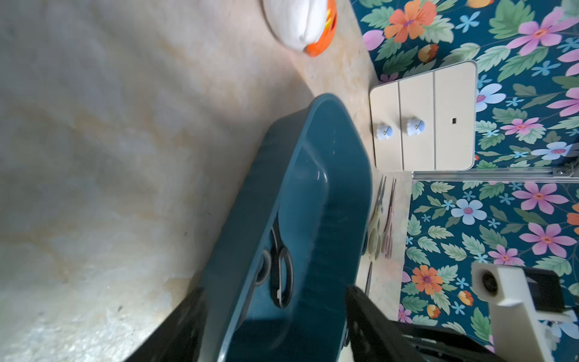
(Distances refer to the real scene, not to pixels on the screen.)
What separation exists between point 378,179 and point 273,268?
1.267ft

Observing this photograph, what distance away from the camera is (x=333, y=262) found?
0.257 meters

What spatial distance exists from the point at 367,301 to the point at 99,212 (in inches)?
5.80

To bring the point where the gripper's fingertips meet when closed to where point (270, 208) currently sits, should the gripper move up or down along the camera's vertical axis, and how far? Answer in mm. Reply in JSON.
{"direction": "up", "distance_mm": 34}

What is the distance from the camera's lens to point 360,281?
0.415 meters

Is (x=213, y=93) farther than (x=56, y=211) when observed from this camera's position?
Yes

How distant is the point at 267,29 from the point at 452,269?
2.982ft

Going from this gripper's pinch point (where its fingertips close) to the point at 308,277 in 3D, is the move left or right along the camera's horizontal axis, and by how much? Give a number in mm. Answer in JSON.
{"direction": "right", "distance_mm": 35}

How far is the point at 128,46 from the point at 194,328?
153 millimetres

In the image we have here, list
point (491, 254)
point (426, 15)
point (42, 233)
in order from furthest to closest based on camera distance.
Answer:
point (491, 254) → point (426, 15) → point (42, 233)

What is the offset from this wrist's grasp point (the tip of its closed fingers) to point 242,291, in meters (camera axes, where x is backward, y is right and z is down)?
(-0.016, -0.021, 0.006)

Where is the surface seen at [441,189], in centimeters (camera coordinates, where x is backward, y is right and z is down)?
(-79.7, 63.9, 3.0)

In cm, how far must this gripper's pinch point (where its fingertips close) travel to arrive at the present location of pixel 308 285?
17.7

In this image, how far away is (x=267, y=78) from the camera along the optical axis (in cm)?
21.1

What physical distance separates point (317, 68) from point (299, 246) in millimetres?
225

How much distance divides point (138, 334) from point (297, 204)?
177 mm

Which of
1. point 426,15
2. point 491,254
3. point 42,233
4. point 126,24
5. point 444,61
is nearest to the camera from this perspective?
point 42,233

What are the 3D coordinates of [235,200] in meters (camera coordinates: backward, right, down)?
(-0.184, -0.041, 0.016)

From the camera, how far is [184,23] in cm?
14.9

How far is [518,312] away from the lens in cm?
15.5

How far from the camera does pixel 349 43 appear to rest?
13.90 inches

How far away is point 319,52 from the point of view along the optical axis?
21.5 centimetres

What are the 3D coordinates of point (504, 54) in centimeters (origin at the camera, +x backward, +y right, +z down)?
(-39.9, 44.3, -23.6)

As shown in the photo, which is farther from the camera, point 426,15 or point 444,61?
point 444,61

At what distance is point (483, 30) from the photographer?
37.4cm

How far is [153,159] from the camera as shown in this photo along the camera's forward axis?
0.448ft

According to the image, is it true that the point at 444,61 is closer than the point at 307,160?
No
